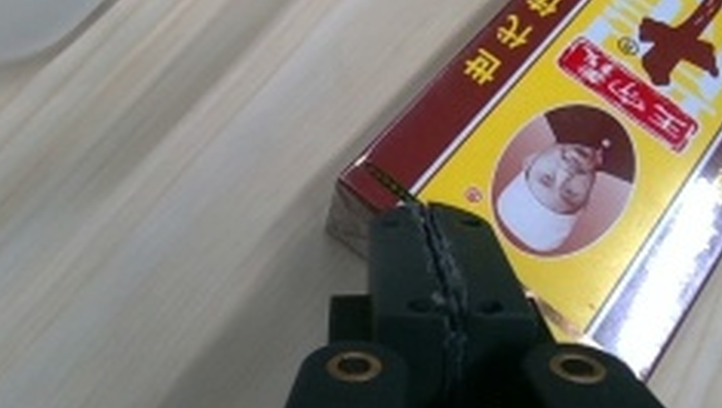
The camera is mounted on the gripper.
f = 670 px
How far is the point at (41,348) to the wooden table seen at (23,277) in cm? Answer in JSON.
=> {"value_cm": 1.4}
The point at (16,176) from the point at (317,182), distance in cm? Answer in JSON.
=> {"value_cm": 5.8}
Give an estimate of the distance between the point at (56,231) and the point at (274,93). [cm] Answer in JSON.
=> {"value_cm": 5.2}
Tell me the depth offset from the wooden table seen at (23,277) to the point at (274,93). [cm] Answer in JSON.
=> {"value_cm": 2.1}
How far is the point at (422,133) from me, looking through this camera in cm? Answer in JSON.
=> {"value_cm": 13.0}
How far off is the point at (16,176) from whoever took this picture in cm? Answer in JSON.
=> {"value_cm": 12.9}
